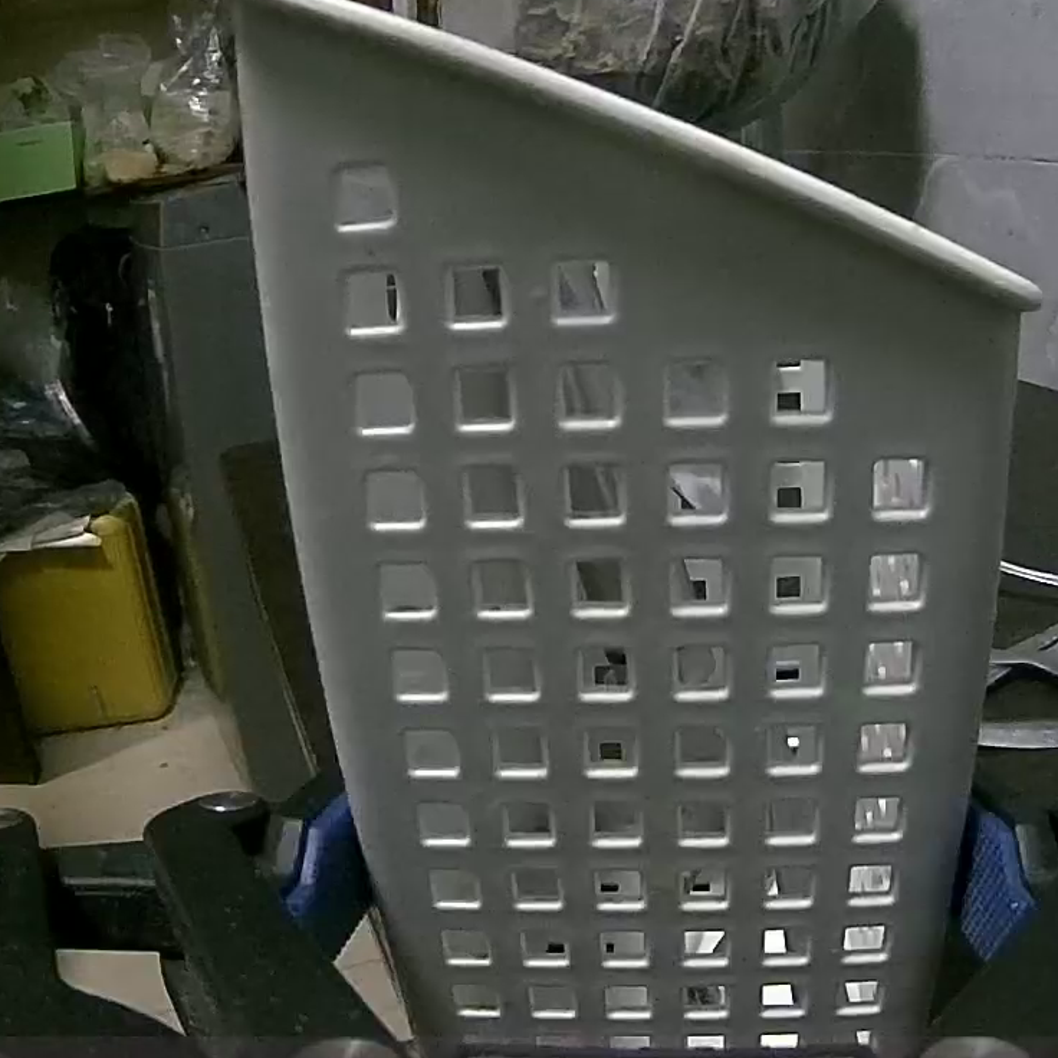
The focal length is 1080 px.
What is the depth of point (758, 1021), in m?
0.116
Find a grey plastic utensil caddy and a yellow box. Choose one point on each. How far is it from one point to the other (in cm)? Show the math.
Grey plastic utensil caddy: pixel (651, 544), depth ~ 9.7 cm
Yellow box: pixel (84, 630), depth ~ 153.3 cm
Gap across the image ~ 94.4 cm
Depth gap = 153.3 - 9.7 = 143.6 cm
Total distance = sqrt(gap across the image**2 + depth gap**2) = sqrt(94.4**2 + 143.6**2) = 171.8 cm
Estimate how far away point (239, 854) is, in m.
0.089
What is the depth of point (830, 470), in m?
0.094
